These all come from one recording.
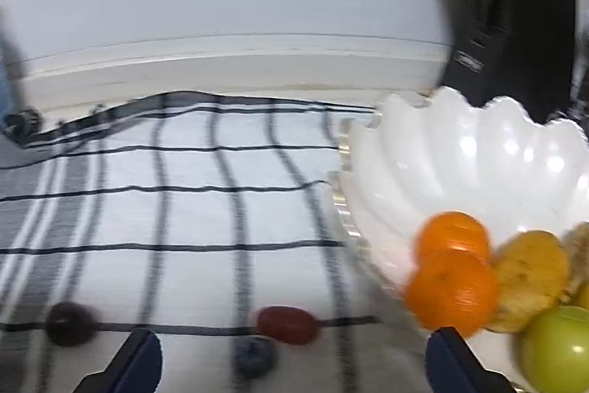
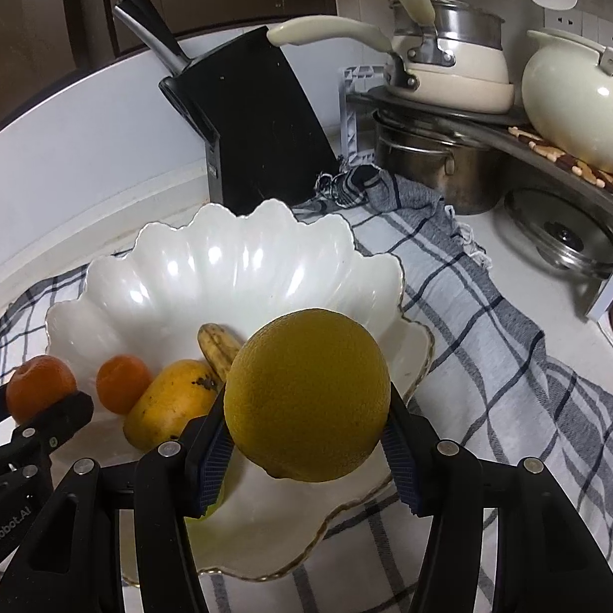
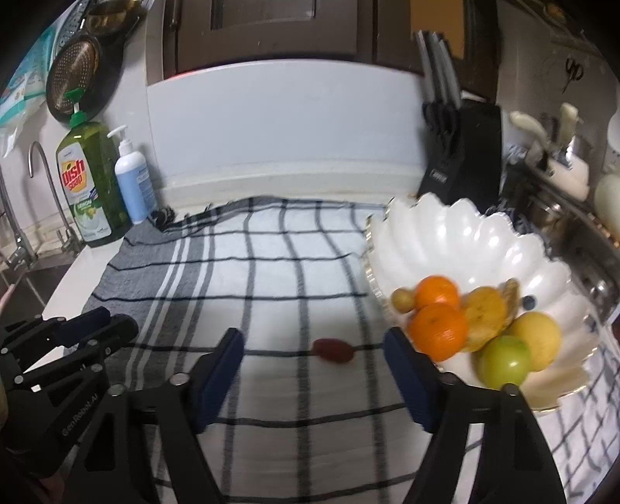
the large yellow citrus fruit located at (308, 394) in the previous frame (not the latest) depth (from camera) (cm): 8
